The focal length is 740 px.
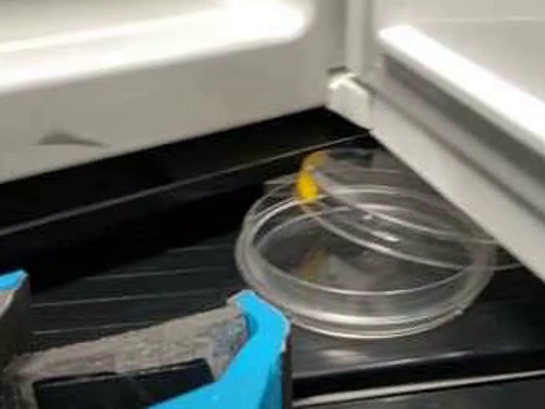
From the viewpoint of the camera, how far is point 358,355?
0.804 ft

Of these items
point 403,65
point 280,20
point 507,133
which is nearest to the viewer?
point 507,133

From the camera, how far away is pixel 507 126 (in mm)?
199

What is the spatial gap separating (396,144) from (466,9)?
0.239ft

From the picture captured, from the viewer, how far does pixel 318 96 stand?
0.328 meters

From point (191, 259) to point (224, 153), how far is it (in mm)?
50

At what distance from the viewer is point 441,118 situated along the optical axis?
0.808 ft

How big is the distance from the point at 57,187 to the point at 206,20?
0.097 m

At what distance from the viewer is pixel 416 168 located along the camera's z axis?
276 mm

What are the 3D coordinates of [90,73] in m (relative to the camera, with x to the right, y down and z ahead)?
(-0.064, -0.046, 0.272)

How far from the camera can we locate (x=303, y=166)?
1.046 ft

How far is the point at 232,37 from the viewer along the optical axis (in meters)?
0.302

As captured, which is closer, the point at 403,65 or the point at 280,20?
the point at 403,65

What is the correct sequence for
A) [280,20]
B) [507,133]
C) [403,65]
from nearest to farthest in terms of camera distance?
[507,133]
[403,65]
[280,20]

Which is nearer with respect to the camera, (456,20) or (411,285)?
(456,20)

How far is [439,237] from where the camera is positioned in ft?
0.939

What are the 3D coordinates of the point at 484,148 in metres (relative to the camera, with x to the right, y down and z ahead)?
(0.065, -0.017, 0.224)

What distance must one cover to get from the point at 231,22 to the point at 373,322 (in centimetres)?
14.4

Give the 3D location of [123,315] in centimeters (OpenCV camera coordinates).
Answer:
(-5.2, 3.9, 26.3)

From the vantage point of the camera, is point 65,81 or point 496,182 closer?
point 496,182

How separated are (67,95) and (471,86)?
140 millimetres

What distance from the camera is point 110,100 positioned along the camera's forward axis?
279 mm

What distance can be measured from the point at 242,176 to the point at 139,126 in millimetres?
46
